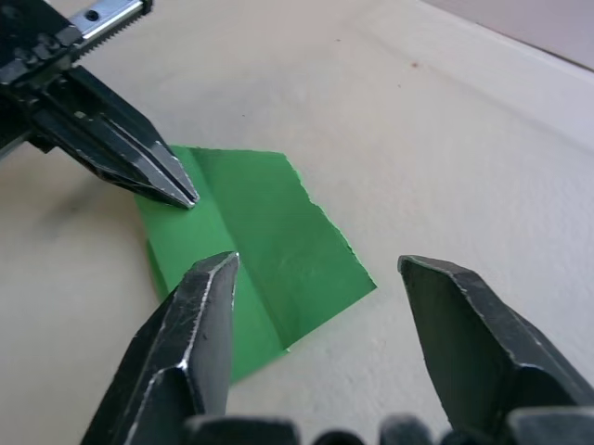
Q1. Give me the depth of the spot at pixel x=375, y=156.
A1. approximately 17.7 centimeters

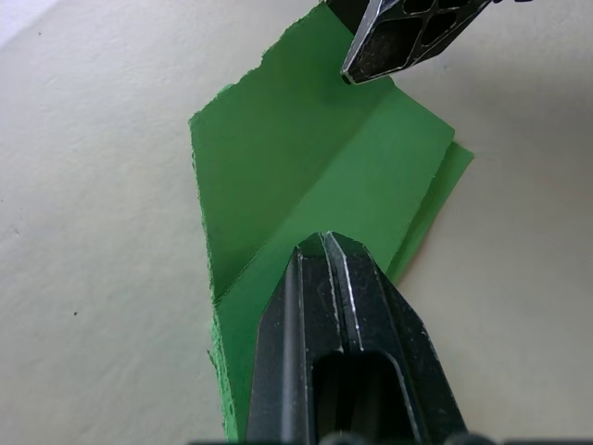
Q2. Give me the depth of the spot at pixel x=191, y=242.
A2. approximately 11.3 centimeters

